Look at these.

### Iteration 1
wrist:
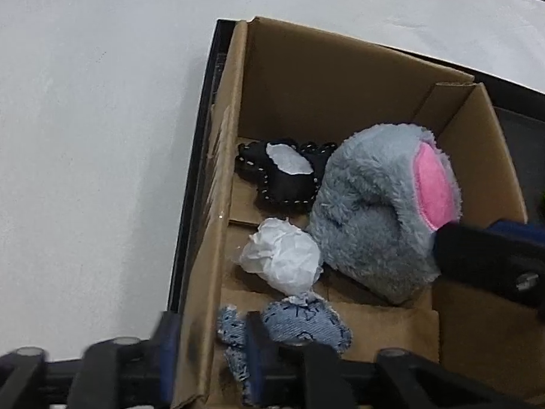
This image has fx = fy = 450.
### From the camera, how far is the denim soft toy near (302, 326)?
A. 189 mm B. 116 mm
A. 189 mm


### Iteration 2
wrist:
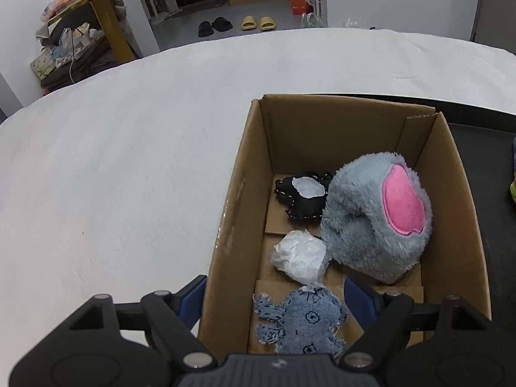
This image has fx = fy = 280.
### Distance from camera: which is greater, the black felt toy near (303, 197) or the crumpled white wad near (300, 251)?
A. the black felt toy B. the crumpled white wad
A. the black felt toy


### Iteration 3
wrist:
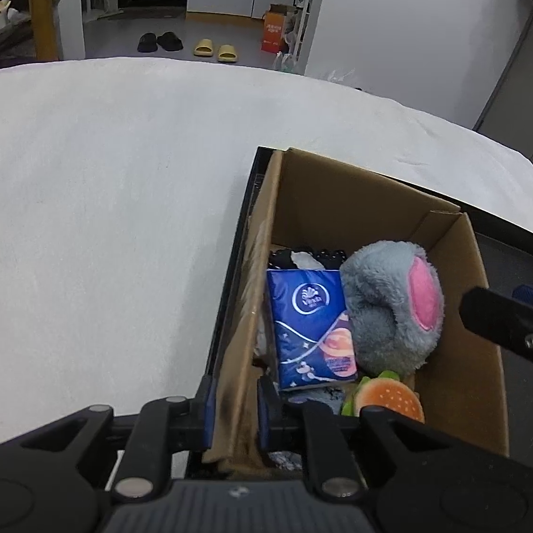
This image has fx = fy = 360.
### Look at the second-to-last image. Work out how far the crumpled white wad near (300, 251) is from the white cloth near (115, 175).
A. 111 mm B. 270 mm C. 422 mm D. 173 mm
B. 270 mm

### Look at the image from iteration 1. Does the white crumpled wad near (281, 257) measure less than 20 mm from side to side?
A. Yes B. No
B. No

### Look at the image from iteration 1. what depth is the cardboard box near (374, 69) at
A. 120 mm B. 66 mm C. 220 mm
C. 220 mm

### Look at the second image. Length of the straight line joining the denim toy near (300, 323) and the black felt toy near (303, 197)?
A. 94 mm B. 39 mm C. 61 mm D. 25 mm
A. 94 mm

